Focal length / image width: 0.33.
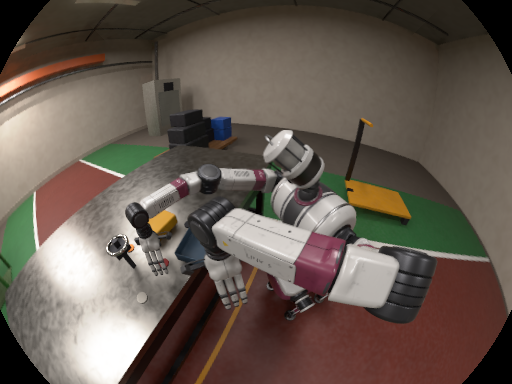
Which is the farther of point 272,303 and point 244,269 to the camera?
point 244,269

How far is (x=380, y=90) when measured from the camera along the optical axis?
4.108 metres

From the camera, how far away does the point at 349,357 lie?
72.0 cm

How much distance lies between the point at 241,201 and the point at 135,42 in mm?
10371

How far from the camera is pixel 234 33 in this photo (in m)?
4.614

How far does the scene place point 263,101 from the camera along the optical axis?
5973 mm

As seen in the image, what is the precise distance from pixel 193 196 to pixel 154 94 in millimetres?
6009

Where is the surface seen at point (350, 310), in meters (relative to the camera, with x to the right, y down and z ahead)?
(0.837, 1.049, 1.081)

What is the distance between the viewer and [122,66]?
4.720 m

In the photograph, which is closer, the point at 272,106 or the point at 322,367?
the point at 322,367

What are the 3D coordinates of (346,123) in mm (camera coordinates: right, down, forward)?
(3340, -2528, 5304)

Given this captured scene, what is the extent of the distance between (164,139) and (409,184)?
7.516 metres

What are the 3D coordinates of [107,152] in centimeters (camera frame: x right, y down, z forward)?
(-557.1, -148.2, 452.7)

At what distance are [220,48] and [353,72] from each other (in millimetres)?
5250

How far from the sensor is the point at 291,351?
2.791 ft

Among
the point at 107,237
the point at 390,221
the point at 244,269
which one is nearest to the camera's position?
the point at 107,237

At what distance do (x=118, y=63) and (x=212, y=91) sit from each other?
490.1 cm

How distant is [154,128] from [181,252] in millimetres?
6603

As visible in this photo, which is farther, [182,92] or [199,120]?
[182,92]

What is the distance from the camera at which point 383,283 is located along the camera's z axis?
13.4 cm

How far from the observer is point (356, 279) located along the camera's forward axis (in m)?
0.144

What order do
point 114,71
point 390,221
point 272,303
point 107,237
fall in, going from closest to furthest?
point 107,237, point 272,303, point 390,221, point 114,71

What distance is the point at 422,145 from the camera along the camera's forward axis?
4.279 m
